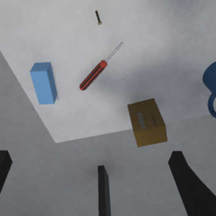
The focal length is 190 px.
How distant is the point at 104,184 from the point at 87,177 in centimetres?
33.9

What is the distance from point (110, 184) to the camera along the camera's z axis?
206.3cm

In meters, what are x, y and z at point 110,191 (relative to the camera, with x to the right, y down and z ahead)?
(0.026, 0.959, 2.153)

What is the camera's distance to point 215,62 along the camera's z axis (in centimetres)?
38.3

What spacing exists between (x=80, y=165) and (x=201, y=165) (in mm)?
1181

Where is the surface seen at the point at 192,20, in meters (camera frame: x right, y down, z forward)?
(0.144, -0.150, 0.335)

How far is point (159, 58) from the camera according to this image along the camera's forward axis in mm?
375

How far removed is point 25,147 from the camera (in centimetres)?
161.5

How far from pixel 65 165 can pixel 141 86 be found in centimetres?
160.7

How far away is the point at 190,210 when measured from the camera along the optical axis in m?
0.080

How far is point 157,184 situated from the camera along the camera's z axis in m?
2.099

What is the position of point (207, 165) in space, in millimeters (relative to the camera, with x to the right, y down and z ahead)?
(956, 557, 1903)

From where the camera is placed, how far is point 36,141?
1.573m

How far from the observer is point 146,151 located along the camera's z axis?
1.734 meters

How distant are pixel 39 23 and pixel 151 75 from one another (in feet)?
0.777

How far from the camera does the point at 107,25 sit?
328mm
